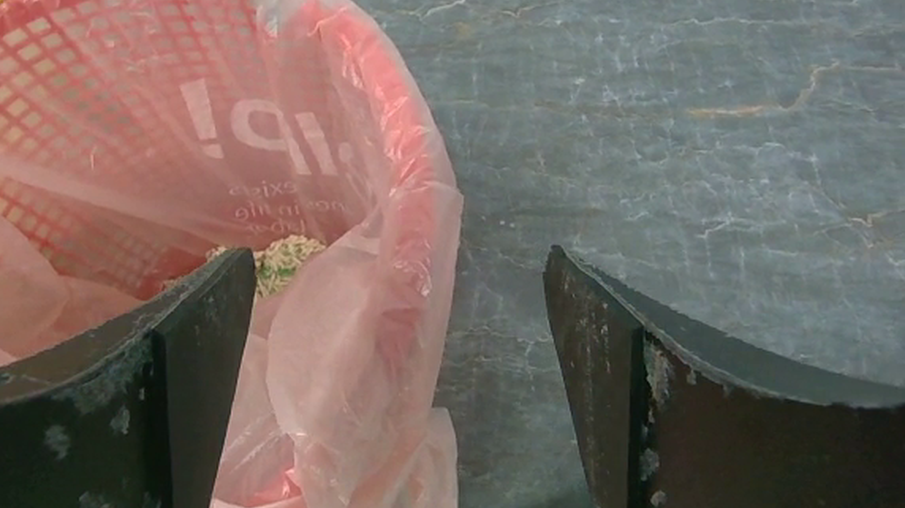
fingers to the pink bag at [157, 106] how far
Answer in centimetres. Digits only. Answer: 22.1
